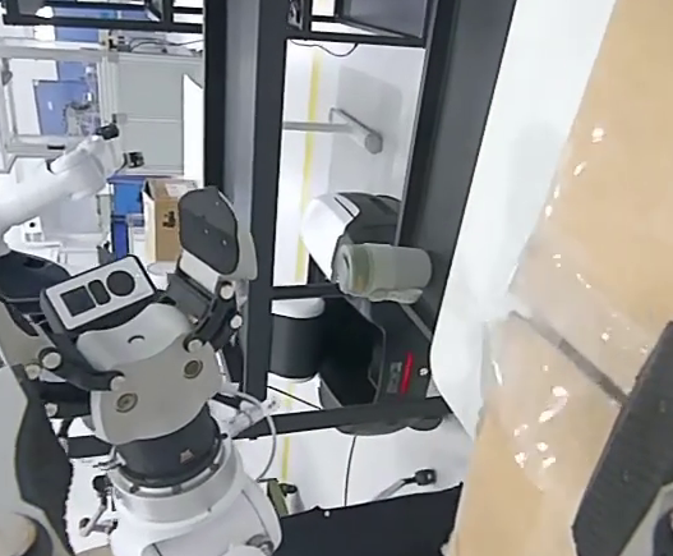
- camera to the surface at (341,334) distance pls
Report lengths in centimetres. Digits only.
= 136.3
- camera to the surface at (660,201) distance pls
Report lengths in centimetres. Digits only.
= 13.0
- camera to the surface at (32,198) distance pls
Report lengths in centimetres. Digits only.
= 137.8
- camera to the surface at (136,385) distance pls
Report lengths in centimetres. Digits only.
= 31.7
- camera to the surface at (483,179) distance pls
Report lengths in centimetres. Digits only.
= 48.7
